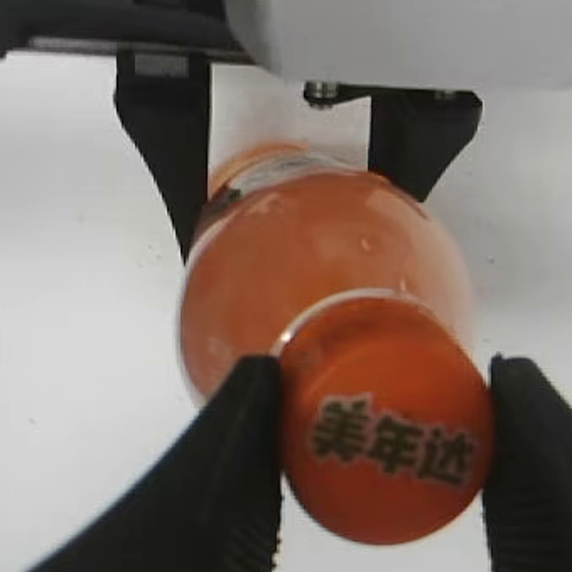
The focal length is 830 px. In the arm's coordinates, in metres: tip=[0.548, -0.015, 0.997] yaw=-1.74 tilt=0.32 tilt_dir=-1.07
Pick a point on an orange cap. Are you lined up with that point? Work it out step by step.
Orange cap: pixel (387, 441)
Going straight down, the gripper lands at: (387, 425)
Error right in the picture ≈ -0.004 m
Error up in the picture ≈ 0.005 m
Picture right, in the arm's axes = (cos(yaw), sin(yaw)) = (cos(-1.74), sin(-1.74)) = (-0.168, -0.986)
Picture up, in the arm's axes = (-sin(yaw), cos(yaw)) = (0.986, -0.168)
Move = error right · picture right + error up · picture up = -0.004 · (-0.168, -0.986) + 0.005 · (0.986, -0.168) = (0.006, 0.003) m
Goal = tip + move = (0.548, -0.015) + (0.006, 0.003) = (0.554, -0.012) m
Length of the move = √(0.006² + 0.003²) = 0.007 m
Lined up (within 0.02 m)? 0.007 < 0.02, so yes
